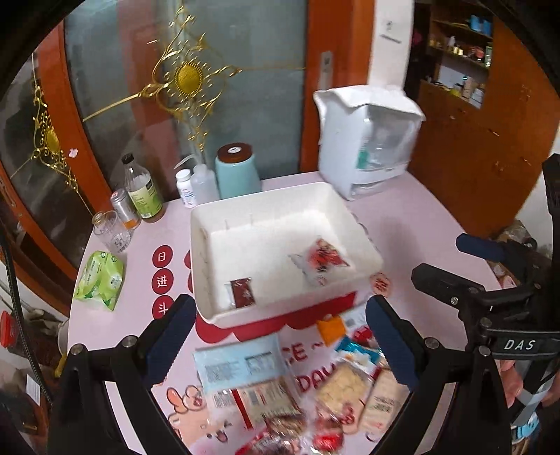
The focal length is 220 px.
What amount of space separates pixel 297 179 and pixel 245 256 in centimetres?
30.4

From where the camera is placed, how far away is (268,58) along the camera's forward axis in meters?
0.39

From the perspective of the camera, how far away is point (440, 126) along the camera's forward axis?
1358 millimetres

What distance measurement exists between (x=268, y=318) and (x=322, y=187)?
307 millimetres

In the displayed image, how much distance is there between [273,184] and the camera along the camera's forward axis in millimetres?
608

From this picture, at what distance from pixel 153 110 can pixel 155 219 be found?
290 millimetres

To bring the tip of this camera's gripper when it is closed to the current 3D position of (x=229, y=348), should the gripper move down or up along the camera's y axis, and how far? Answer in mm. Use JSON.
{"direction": "down", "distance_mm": 144}

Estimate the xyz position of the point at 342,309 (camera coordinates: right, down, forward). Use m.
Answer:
(0.120, 0.135, 0.373)

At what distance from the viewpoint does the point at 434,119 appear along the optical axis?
1389mm

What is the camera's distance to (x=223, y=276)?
0.42m

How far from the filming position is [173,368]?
0.29m

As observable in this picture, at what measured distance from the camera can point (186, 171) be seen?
483 millimetres

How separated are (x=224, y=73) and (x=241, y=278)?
470 mm

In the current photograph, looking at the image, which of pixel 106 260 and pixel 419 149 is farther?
pixel 419 149

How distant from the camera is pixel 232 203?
445mm

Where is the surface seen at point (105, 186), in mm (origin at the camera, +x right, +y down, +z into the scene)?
(-493, -146, 455)

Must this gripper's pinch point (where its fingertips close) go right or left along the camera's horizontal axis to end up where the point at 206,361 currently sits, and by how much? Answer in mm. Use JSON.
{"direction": "left", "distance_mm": 113}

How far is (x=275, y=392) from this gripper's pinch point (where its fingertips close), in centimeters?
21.9

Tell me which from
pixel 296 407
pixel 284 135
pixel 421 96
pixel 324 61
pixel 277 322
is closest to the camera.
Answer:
pixel 296 407

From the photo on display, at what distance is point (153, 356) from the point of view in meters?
0.06

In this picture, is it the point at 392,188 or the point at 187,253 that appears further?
the point at 392,188

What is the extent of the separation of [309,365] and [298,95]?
0.62 m

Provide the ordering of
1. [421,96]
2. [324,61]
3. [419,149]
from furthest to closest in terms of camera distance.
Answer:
[419,149]
[421,96]
[324,61]

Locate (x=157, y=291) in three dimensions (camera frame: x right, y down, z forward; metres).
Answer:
(-0.252, 0.113, 0.389)

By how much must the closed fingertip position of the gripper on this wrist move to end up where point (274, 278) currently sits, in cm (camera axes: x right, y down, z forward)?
(-0.6, 4.5, 28.5)

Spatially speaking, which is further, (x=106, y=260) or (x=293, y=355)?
(x=106, y=260)

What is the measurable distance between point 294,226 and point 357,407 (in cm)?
40.4
